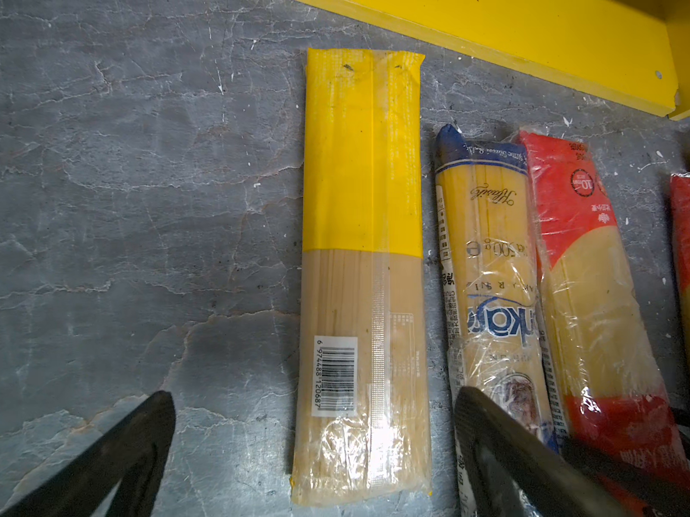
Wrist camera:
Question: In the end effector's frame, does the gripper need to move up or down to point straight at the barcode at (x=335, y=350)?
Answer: Shift down.

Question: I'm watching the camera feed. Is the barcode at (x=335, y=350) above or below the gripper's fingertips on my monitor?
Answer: In the frame, the barcode at (x=335, y=350) is above the gripper's fingertips.

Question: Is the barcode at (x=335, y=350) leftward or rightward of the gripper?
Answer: The answer is right.

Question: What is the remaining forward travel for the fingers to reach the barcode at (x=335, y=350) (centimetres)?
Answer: Roughly 5.6 cm.

